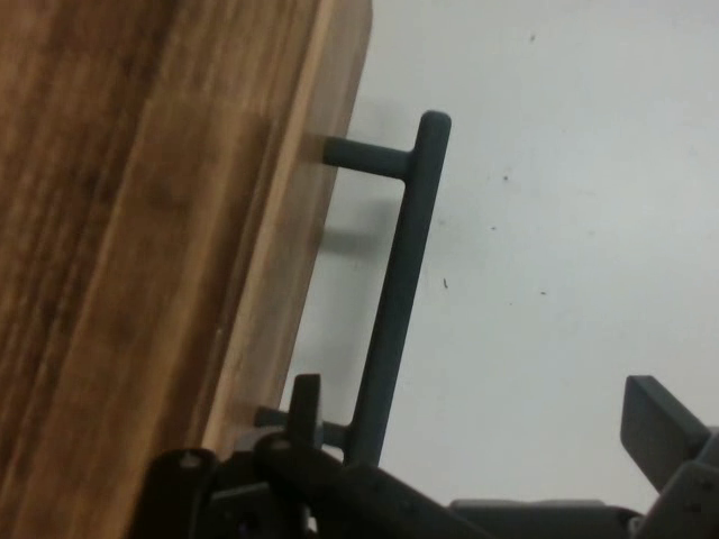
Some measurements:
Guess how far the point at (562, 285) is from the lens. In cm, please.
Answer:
36.6 centimetres
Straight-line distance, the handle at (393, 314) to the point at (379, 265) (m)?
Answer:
0.067 metres
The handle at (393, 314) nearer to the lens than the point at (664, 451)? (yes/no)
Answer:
no
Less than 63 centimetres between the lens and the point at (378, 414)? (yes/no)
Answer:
yes
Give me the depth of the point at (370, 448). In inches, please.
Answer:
11.7 inches
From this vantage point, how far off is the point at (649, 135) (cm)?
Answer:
38.3 centimetres
